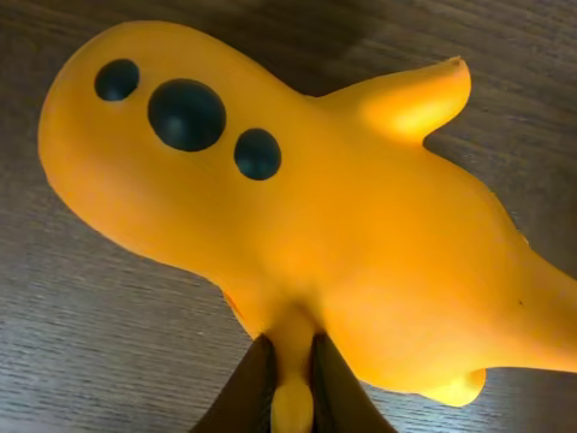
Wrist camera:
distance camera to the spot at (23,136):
0.14 m
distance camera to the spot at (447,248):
0.10 m
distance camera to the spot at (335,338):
0.09 m
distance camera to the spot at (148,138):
0.08 m
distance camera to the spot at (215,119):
0.08 m
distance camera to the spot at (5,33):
0.14 m
